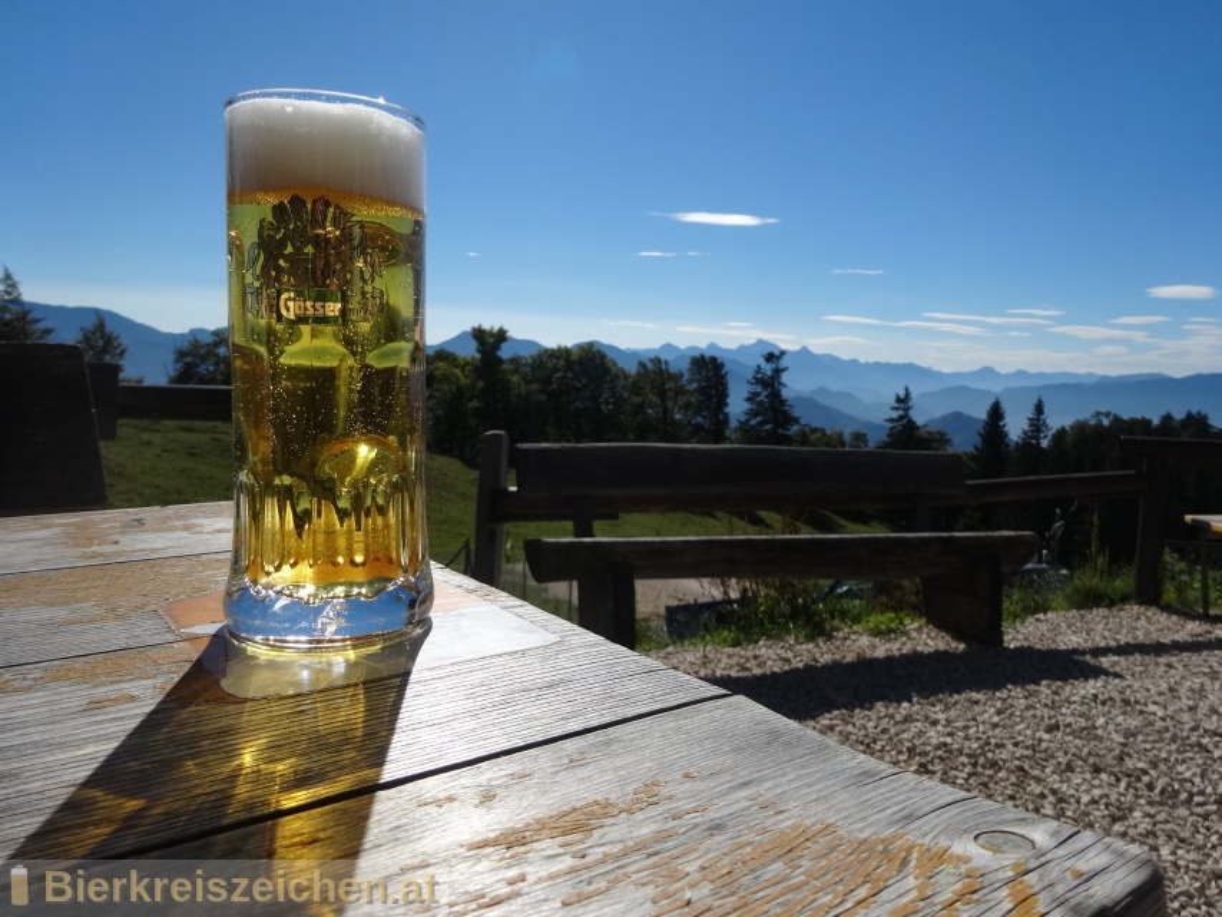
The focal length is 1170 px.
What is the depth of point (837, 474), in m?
4.30
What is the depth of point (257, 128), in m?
2.42
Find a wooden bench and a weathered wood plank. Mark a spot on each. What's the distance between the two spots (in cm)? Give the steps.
Wooden bench: at (737, 492), depth ≈ 418.4 cm
Weathered wood plank: at (780, 553), depth ≈ 390.0 cm
Difference in the image plane ≈ 22.7 cm
Depth difference = 418.4 - 390.0 = 28.4 cm
Straight-line distance = √(difference in the image plane² + depth difference²) = √(22.7² + 28.4²) = 36.4 cm
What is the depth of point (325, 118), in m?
2.42
